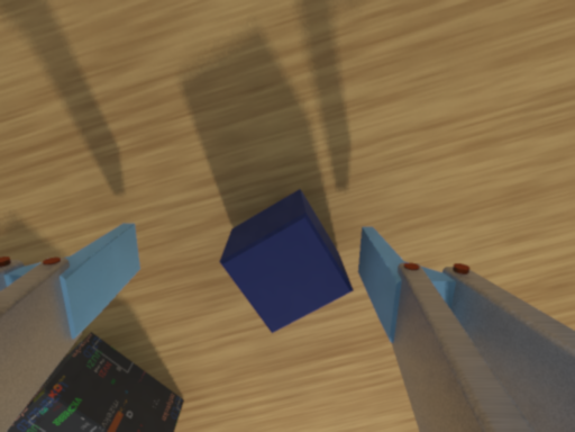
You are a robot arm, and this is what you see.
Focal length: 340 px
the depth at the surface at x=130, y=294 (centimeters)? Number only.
17.5
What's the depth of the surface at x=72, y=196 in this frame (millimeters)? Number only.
159
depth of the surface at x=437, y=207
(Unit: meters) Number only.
0.164
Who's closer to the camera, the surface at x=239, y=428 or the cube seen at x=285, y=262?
cube seen at x=285, y=262
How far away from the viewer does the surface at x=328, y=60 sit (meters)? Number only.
0.143
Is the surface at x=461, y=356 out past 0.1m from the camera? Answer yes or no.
no
